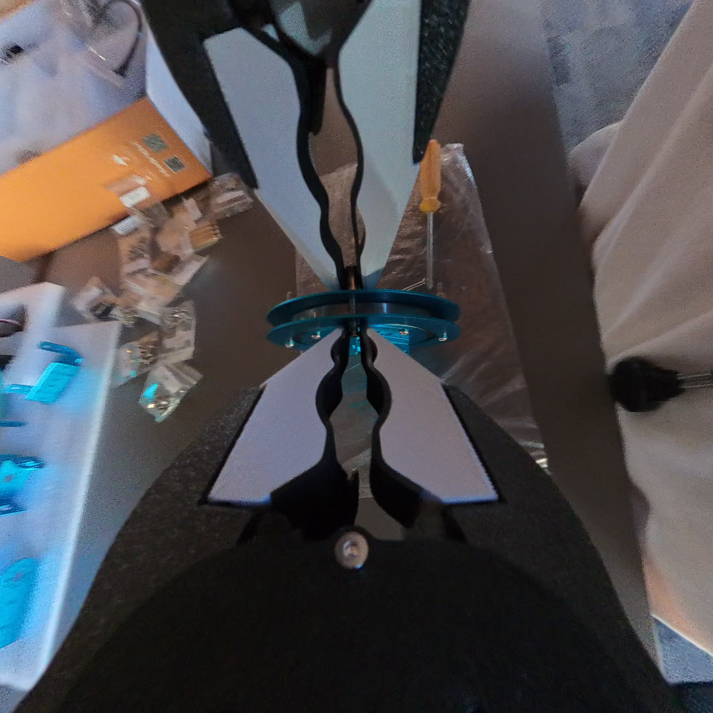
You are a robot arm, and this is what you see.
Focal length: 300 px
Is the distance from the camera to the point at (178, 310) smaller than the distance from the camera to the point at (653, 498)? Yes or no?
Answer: No.
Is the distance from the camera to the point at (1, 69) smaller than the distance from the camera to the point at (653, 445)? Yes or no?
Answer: No.
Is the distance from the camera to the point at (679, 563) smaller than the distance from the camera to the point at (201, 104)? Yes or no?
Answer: No.
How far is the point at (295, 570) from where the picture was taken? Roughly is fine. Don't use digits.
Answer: Five centimetres.
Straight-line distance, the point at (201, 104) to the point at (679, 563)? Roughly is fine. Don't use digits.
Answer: Thirty-one centimetres.
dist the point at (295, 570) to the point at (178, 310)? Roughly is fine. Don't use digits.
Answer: Thirty-two centimetres.
